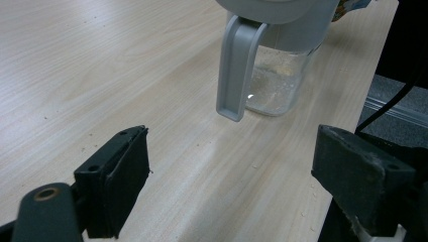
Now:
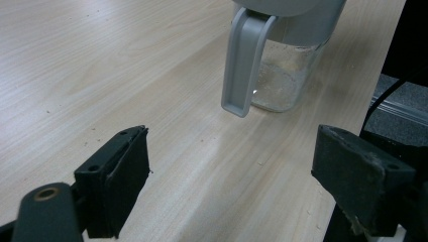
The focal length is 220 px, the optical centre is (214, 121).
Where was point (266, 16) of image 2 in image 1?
[258, 23]
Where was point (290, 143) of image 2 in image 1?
[284, 146]
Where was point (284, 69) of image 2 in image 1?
[277, 73]
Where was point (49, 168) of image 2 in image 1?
[47, 174]
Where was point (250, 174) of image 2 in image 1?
[245, 178]
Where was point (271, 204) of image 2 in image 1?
[265, 207]
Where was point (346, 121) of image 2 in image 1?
[340, 124]
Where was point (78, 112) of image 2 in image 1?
[75, 118]
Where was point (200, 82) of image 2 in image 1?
[196, 86]
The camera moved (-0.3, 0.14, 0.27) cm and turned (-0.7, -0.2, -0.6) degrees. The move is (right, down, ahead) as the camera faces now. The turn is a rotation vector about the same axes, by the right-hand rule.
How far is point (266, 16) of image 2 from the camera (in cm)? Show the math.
Match in image 1: (258, 23)
Lens distortion: small
Corrected for the turn = (258, 23) rotated by (0.7, 0.2, 0.6) degrees = (260, 20)
Disparity in x = 260 − 266 = -6 px, too small to triangulate
Depth by eye ≈ 12.7 cm
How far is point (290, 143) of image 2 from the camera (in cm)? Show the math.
Match in image 1: (284, 146)
Lens distortion: small
Corrected for the turn = (284, 146) rotated by (0.7, 0.2, 0.6) degrees = (285, 144)
Disparity in x = 285 − 290 = -5 px, too small to triangulate
Depth by eye ≈ 17.9 cm
